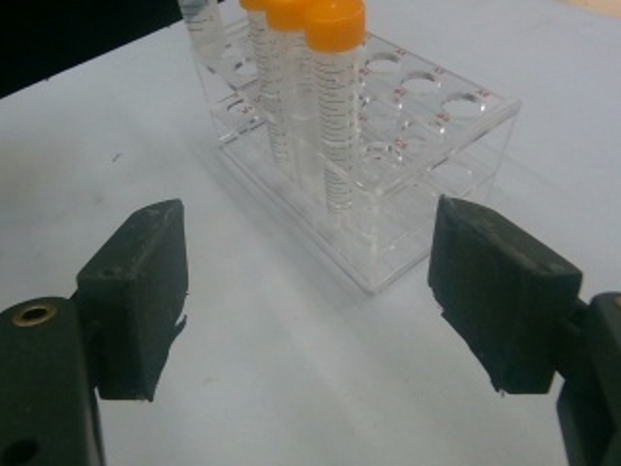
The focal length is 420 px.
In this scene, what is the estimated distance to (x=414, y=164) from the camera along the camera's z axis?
0.160 m

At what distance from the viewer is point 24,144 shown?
30.7 centimetres

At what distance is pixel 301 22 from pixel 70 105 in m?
0.271

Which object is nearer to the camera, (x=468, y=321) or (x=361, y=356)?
(x=468, y=321)

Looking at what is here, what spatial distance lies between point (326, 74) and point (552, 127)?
0.188 metres

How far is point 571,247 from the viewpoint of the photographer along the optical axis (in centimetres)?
21.8

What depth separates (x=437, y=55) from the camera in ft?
1.081

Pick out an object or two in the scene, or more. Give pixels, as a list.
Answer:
- clear rack [412,195]

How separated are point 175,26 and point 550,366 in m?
0.431

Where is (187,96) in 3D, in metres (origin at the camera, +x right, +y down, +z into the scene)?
(-0.098, -0.109, 0.328)

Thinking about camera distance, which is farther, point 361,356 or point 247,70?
point 247,70

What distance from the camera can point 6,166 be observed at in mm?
293

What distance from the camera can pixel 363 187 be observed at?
0.520 feet

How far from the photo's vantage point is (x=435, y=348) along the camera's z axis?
0.630 feet

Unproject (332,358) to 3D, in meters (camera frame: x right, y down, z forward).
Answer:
(0.010, 0.057, 0.193)

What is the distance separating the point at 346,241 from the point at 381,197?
66 mm

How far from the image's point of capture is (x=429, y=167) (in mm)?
163

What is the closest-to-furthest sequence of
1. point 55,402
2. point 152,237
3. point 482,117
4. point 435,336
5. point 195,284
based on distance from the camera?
1. point 55,402
2. point 152,237
3. point 482,117
4. point 435,336
5. point 195,284
